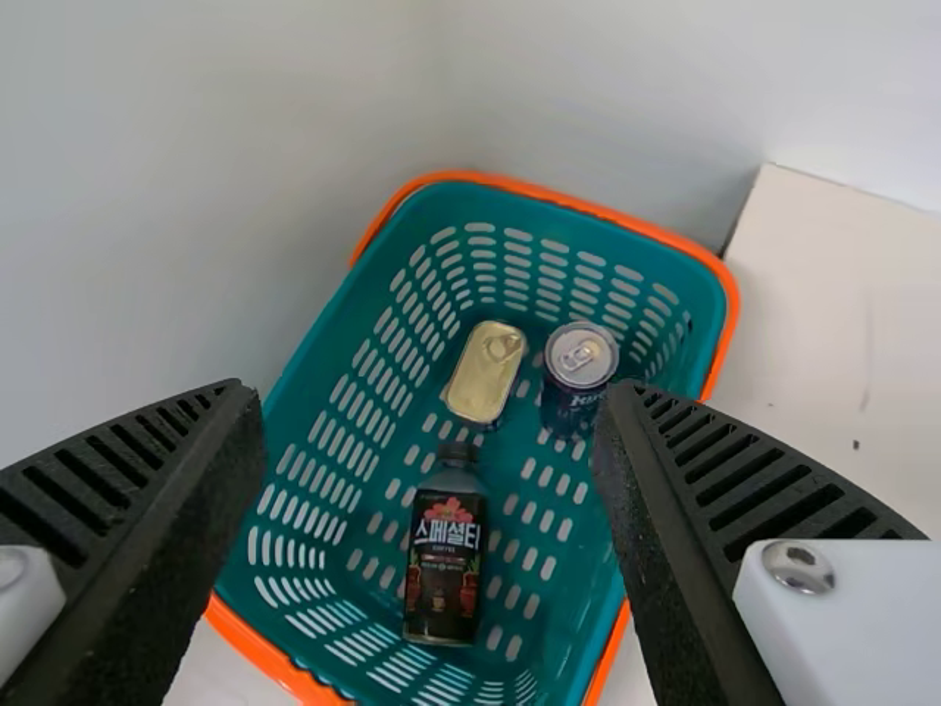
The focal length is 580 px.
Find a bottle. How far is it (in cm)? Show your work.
Location: (449, 506)
Endpoints: (438, 645), (455, 442)
Span in pixels = √((455 - 438)² + (645 - 442)²) = 204 px
Physical span ≈ 16.2 cm
Distance from the camera = focal length × physical span / span in pixels = 580 × 16.2 / 204 = 46.1 cm
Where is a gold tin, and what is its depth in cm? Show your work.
Location: (485, 374)
Endpoints: (467, 418), (505, 324)
Span in pixels = √((505 - 467)² + (418 - 324)²) = 101 px
Physical span ≈ 10.1 cm
Distance from the camera = focal length × physical span / span in pixels = 580 × 10.1 / 101 = 58.0 cm
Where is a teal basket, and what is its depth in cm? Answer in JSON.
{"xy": [465, 253], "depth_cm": 53.7}
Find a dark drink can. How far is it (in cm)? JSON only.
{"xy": [580, 346], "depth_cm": 43.7}
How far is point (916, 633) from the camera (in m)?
0.057
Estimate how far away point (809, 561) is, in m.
0.067
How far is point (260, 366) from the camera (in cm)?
52.7
